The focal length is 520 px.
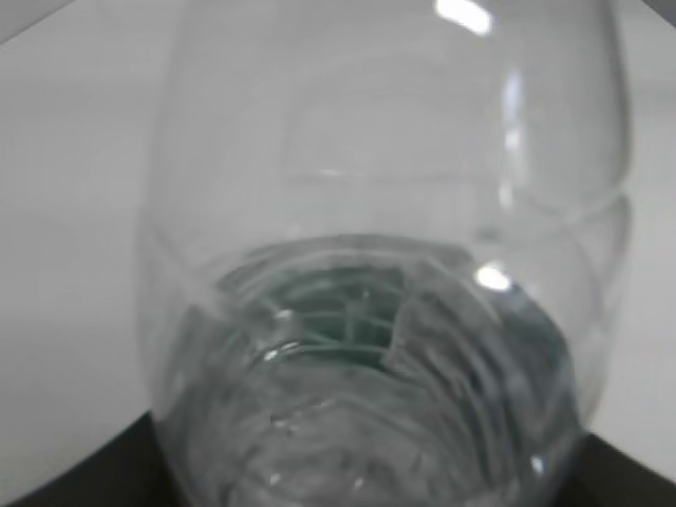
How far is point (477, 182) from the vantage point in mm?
289

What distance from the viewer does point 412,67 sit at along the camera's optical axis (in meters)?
0.40

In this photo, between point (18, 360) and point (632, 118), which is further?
point (632, 118)

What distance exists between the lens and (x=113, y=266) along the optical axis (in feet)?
0.79

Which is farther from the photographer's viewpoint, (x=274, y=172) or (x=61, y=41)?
(x=61, y=41)

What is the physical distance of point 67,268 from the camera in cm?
24.0

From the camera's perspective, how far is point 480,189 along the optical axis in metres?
0.28

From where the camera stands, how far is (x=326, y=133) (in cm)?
33.1

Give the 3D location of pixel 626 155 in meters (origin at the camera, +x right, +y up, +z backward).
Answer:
(0.163, 0.046, -0.297)

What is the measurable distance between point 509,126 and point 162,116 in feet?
0.76

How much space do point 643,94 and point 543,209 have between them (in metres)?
0.15

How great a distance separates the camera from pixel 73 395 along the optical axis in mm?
187

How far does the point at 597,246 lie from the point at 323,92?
212 mm

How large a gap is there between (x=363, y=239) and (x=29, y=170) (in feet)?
0.68

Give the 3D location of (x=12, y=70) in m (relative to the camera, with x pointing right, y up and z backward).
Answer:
(-0.269, 0.137, -0.432)

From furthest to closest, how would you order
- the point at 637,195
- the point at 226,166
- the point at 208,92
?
1. the point at 208,92
2. the point at 226,166
3. the point at 637,195

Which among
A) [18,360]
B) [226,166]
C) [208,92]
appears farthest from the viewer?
[208,92]

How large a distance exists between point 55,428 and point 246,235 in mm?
115

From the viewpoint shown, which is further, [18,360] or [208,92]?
[208,92]

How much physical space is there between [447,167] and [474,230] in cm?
5.8

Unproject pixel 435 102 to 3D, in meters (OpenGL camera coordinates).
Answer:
(0.067, 0.091, -0.357)

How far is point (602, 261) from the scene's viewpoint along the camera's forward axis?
23.2 centimetres

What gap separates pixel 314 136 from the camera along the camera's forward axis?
328mm
